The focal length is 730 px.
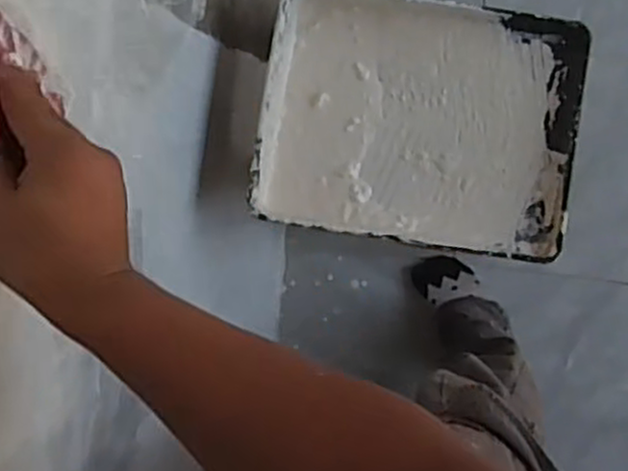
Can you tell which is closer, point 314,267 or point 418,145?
point 418,145

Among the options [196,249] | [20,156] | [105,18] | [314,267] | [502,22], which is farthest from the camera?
[314,267]

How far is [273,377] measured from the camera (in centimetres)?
40.7

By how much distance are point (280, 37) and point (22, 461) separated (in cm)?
45.7

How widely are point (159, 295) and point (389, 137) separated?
1.499ft

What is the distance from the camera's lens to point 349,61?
0.842m

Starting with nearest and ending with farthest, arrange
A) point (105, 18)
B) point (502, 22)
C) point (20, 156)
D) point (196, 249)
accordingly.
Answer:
point (20, 156)
point (105, 18)
point (502, 22)
point (196, 249)

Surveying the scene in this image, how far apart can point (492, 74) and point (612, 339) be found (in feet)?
2.074

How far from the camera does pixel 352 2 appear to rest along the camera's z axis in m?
0.821

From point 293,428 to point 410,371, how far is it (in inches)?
36.14

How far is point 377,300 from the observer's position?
1293mm

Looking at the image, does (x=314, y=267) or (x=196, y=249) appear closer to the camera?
(x=196, y=249)

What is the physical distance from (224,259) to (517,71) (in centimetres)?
45.9

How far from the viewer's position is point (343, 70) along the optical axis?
0.844m

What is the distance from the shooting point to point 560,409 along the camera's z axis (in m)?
1.238

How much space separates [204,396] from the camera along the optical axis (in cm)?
42.2

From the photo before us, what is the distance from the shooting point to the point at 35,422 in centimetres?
61.7

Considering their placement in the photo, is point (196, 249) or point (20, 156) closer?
point (20, 156)

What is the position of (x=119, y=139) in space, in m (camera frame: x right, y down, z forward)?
(-0.164, -0.086, 0.658)

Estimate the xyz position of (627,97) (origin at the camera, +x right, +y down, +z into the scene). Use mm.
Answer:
(540, -234, 1180)

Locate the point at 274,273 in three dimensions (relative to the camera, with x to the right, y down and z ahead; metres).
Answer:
(-0.061, 0.059, 1.305)

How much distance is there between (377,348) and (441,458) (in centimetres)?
95.3

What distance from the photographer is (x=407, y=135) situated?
83.6cm
